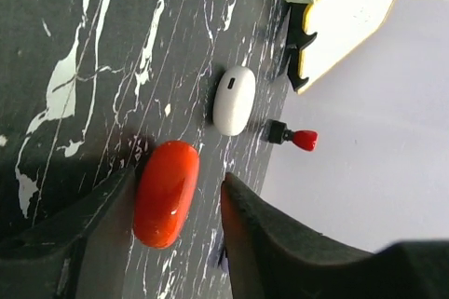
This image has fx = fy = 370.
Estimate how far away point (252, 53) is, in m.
0.332
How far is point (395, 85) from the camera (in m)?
0.711
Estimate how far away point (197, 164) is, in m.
0.165
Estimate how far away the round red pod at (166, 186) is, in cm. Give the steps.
Actual size ≈ 4.6 cm
Endpoints: (148, 246), (181, 141)
Size in pixels = √((181 - 148)² + (246 - 141)²) = 110 px
Distance = focal length × actual size / size in pixels = 370 × 4.6 / 110 = 15.5 cm
